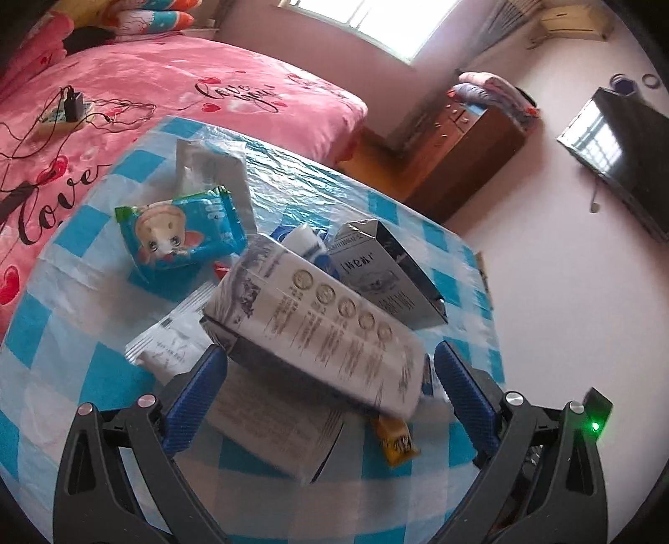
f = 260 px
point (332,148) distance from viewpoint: 79.6 cm
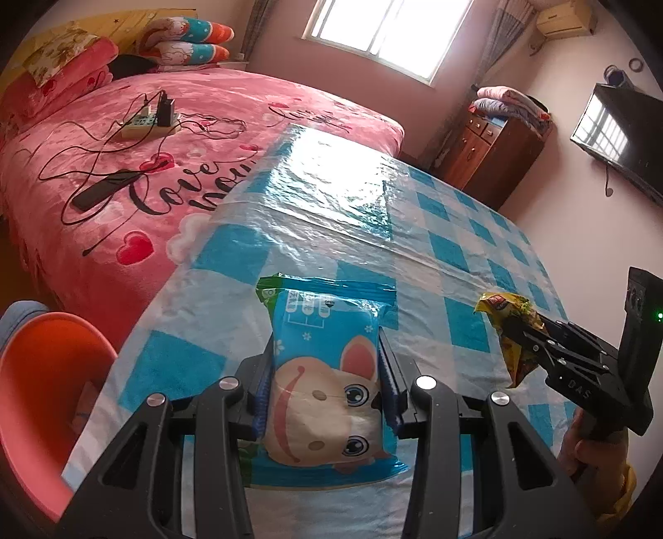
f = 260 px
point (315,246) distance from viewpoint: 22.0 cm
